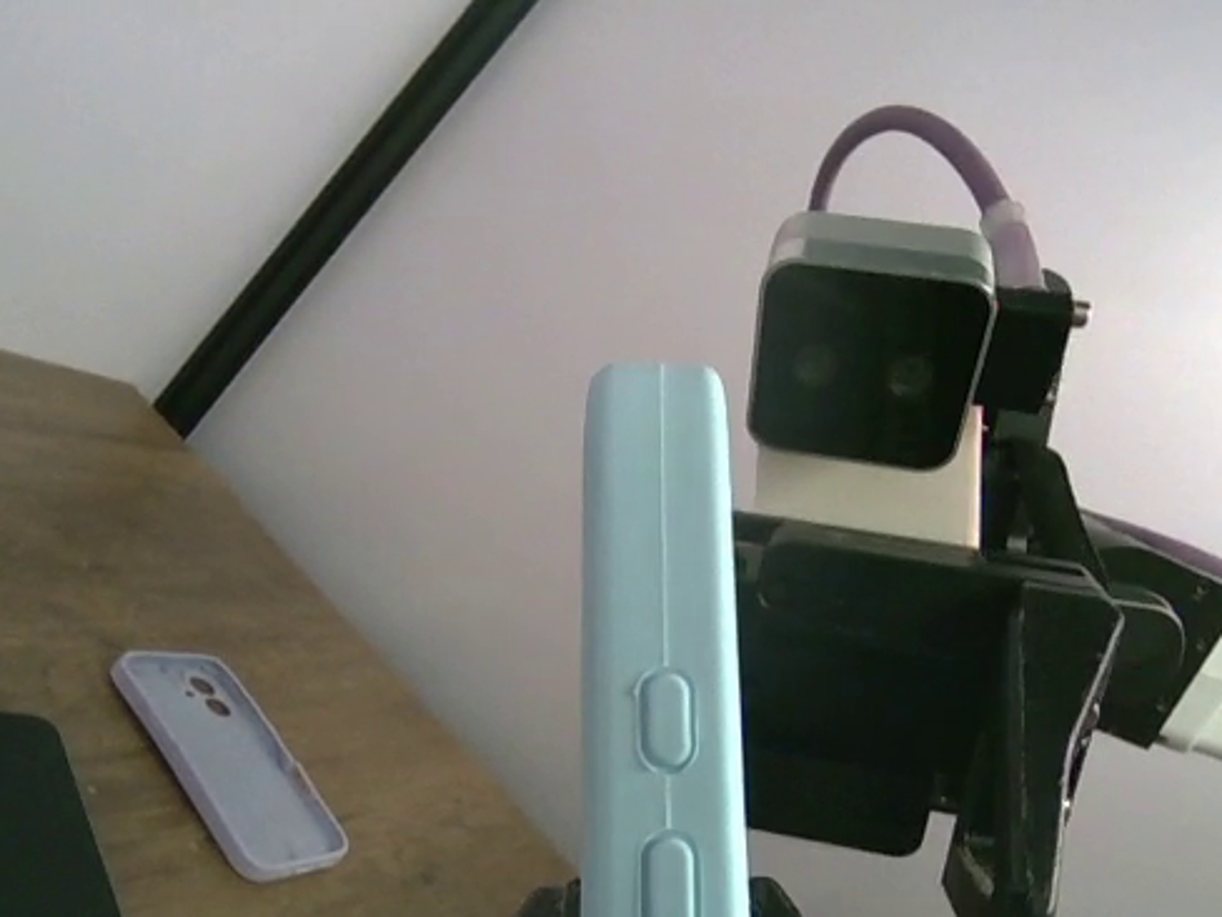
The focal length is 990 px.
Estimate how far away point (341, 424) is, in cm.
86.0
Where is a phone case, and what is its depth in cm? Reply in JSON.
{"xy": [659, 777], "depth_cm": 7.2}
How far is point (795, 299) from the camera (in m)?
0.19
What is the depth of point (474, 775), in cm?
73.8
